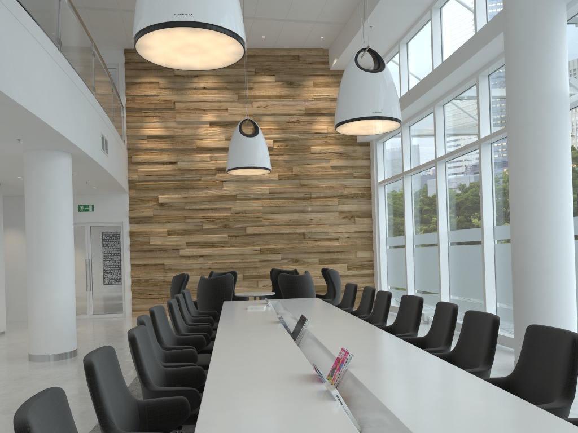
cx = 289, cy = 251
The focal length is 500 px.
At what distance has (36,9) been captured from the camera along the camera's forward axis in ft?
19.2

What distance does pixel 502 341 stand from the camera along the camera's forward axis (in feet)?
23.4

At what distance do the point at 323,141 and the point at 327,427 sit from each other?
1140cm

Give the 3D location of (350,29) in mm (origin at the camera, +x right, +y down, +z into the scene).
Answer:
(1376, -4951, 11145)

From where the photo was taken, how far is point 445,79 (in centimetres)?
836

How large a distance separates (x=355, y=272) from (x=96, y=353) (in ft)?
34.7

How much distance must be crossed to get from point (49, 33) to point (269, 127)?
6904mm

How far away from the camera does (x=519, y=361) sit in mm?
3119

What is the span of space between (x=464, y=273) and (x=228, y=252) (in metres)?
5.94

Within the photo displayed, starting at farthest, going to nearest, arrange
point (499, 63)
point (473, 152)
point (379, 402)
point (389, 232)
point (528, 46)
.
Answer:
point (389, 232), point (473, 152), point (499, 63), point (528, 46), point (379, 402)

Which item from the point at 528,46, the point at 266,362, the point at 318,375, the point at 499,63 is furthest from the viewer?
the point at 499,63

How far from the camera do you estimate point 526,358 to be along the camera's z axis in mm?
3070

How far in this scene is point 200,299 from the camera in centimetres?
846

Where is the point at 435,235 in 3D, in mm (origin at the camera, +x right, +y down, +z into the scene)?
(2939, -316, 10043)

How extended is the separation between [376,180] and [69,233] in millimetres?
7702

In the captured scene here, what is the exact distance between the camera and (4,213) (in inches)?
483

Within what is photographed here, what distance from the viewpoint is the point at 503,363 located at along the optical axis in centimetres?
625

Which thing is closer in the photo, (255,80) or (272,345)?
(272,345)

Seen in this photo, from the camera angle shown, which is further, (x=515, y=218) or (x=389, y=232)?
(x=389, y=232)

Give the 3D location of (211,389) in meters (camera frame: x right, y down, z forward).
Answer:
(-0.42, 0.74, 2.68)

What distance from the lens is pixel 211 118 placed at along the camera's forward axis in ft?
41.3

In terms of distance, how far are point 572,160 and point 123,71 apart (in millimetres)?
10469

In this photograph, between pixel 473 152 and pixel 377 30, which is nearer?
pixel 473 152
